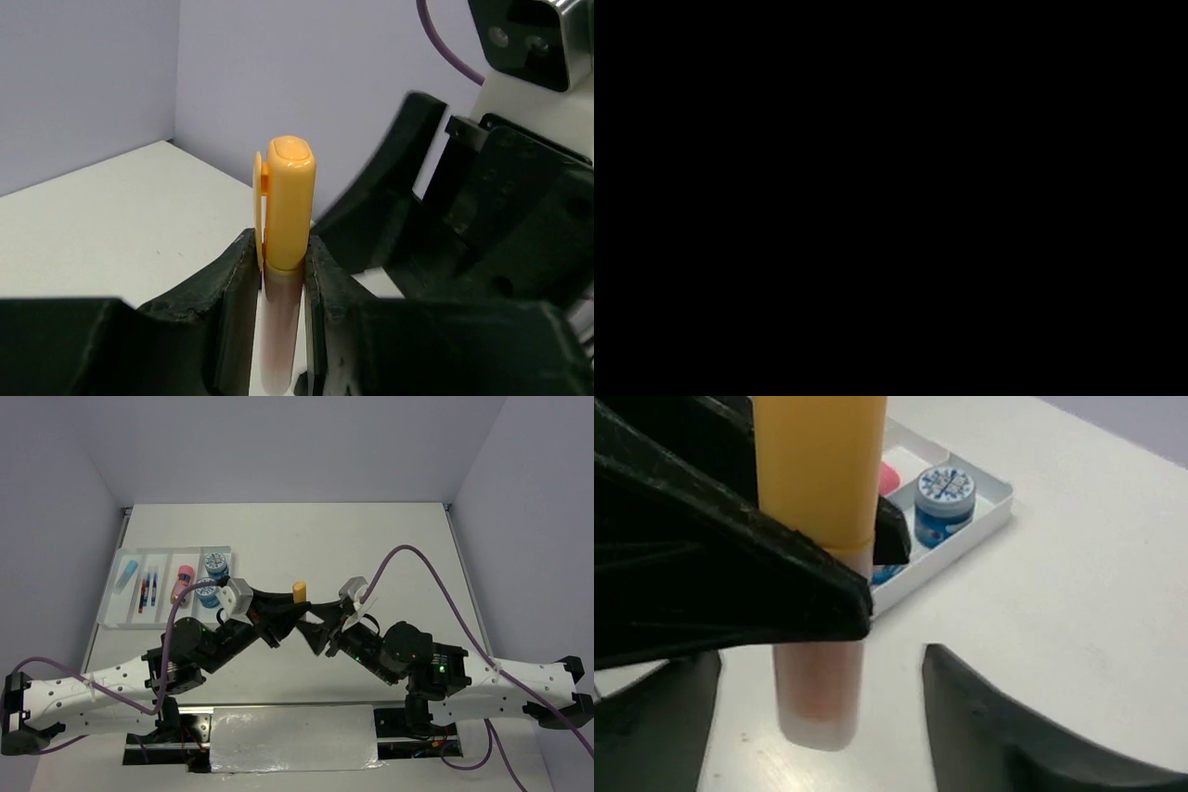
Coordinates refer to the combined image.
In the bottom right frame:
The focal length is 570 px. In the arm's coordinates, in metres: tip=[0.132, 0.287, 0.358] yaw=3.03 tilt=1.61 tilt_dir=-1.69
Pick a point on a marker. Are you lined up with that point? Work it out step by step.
Marker: pixel (820, 430)
Going straight down, the gripper lands at: (816, 657)
Error right in the image ~ 0.012 m
Error up in the image ~ -0.001 m
Image right, in the arm's axes = (cos(yaw), sin(yaw)) = (cos(3.03), sin(3.03)) = (-0.994, 0.111)
Image up, in the arm's axes = (-sin(yaw), cos(yaw)) = (-0.111, -0.994)
Move = error right * image right + error up * image up = 0.012 * (-0.994, 0.111) + (-0.001) * (-0.111, -0.994) = (-0.012, 0.002) m
Goal = tip + move = (0.132, 0.287) + (-0.012, 0.002) = (0.120, 0.289) m
Length of the move = sqrt((-0.012)**2 + 0.002**2) = 0.012 m
Lined up (within 0.02 m)? 0.012 < 0.02, so yes
